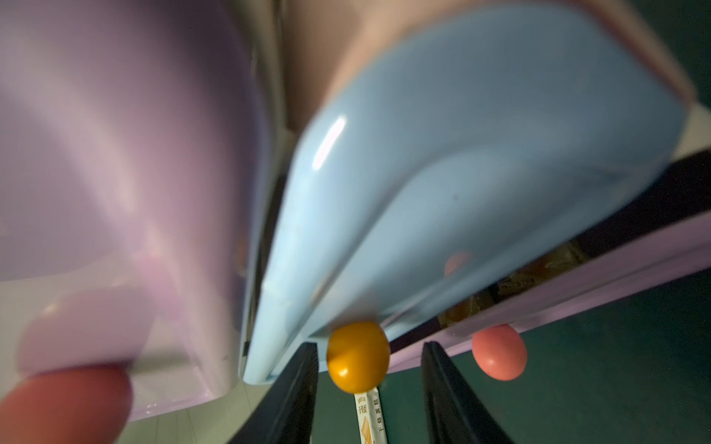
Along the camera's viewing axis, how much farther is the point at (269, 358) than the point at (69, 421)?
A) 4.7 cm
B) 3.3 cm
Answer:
A
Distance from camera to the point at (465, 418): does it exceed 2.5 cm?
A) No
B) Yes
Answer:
B
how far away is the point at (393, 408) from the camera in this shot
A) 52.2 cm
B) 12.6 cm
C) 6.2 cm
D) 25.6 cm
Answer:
D
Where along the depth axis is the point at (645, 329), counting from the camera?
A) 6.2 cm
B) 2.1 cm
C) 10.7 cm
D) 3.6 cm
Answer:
C
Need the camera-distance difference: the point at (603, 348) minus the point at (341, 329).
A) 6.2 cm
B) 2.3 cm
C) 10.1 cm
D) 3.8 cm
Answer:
B
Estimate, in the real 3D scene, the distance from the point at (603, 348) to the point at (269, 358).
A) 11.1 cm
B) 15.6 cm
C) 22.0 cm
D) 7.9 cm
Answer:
B
